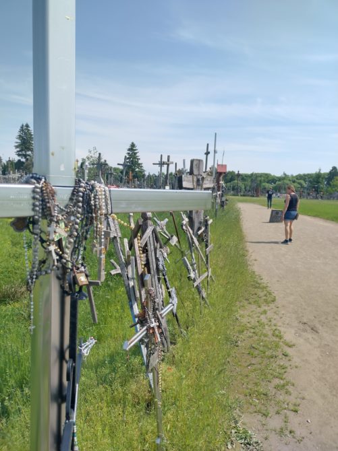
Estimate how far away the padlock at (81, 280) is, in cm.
133.0
